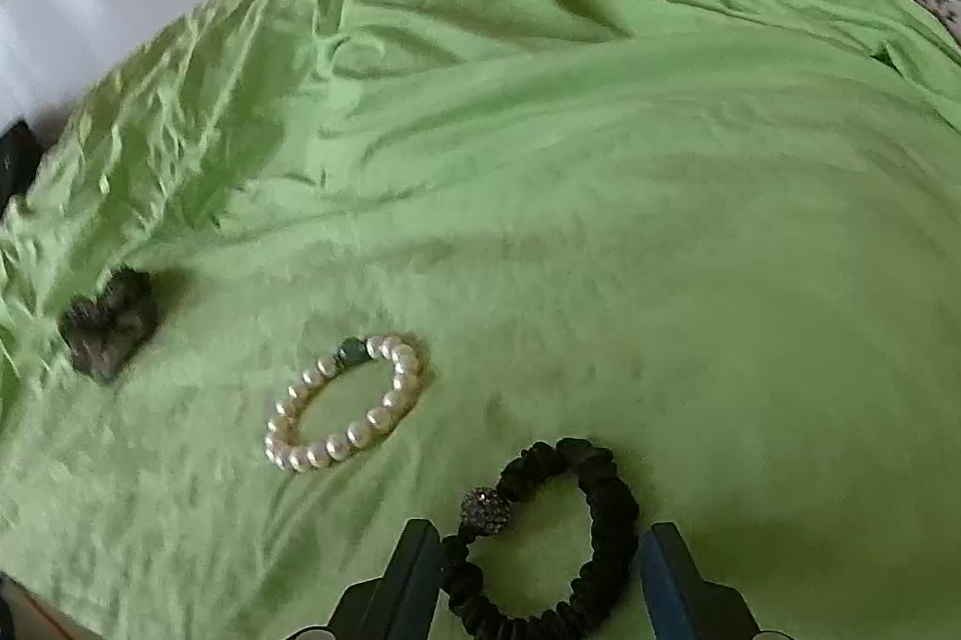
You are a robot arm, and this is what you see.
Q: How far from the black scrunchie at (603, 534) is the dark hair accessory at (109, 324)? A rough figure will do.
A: 41 cm
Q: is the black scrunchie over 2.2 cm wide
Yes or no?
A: Yes
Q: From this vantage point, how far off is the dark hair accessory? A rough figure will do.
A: 34 cm
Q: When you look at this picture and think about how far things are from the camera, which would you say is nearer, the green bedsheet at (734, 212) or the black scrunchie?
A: The black scrunchie
